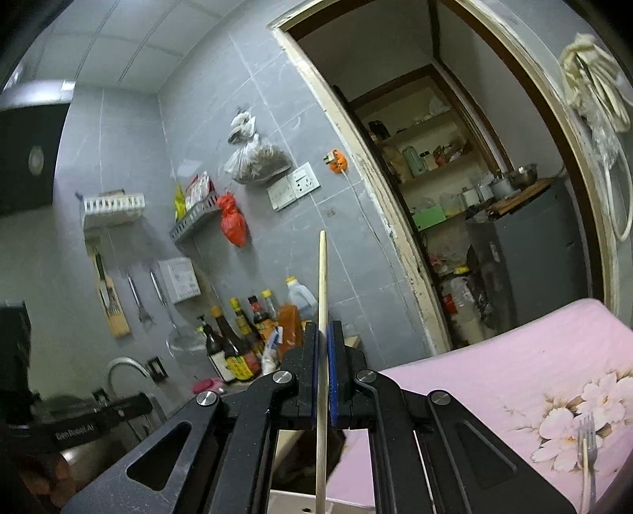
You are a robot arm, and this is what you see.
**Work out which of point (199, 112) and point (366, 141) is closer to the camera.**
Point (366, 141).

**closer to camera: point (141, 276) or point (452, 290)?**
Point (141, 276).

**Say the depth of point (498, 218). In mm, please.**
795 mm.

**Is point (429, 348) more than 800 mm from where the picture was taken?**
No.

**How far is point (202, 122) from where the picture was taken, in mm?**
839 mm.

